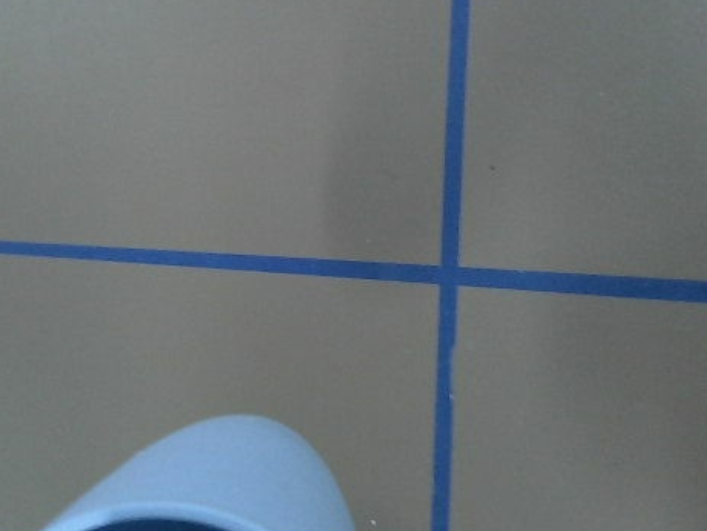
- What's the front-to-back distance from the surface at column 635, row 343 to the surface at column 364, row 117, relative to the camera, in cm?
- 5.9 cm
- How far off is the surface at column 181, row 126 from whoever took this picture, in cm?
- 47.4 cm
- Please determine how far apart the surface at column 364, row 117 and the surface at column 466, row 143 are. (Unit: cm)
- 6.5 cm
